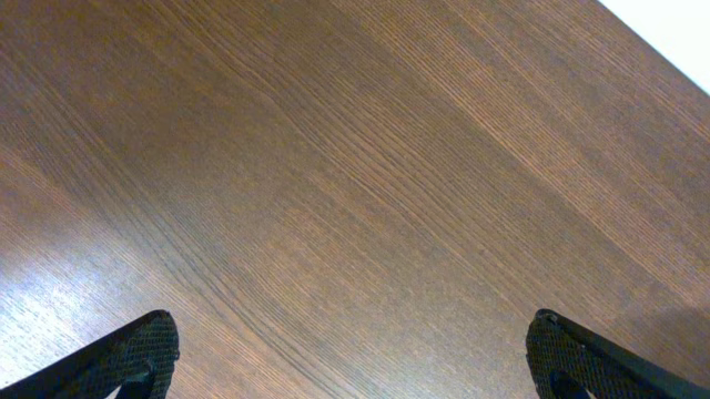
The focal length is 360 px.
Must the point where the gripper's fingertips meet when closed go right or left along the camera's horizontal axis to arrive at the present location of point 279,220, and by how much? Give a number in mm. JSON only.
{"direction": "left", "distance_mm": 67}

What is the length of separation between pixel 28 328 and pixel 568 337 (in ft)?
1.414

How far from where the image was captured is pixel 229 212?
318 mm

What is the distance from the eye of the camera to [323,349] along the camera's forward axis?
1.057 ft

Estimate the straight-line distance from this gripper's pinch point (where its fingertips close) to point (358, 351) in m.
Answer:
0.248

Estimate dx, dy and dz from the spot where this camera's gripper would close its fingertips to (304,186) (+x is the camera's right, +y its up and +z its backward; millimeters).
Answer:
(-44, 46, -221)

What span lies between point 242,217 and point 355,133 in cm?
12.4

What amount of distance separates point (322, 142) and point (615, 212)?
26.6cm

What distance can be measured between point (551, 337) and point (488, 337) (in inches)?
10.34

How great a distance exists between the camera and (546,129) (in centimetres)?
31.3

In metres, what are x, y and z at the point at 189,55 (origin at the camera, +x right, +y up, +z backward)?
(-0.146, 0.127, -0.313)

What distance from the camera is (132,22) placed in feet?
1.023

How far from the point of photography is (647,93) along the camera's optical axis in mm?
312

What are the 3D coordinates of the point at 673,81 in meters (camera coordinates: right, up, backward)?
(0.278, 0.105, -0.311)

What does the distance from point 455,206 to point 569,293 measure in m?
0.129

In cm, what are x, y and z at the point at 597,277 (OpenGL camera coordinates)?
(21.5, -6.8, -31.8)

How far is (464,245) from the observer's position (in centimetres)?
31.8

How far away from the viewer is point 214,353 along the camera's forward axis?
32.3cm

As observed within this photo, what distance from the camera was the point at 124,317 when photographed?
323 mm

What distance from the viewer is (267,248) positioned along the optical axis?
0.319m

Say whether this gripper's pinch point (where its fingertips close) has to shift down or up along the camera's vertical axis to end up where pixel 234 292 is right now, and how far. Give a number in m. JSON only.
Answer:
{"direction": "down", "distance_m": 0.047}

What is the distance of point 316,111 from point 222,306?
0.193 m
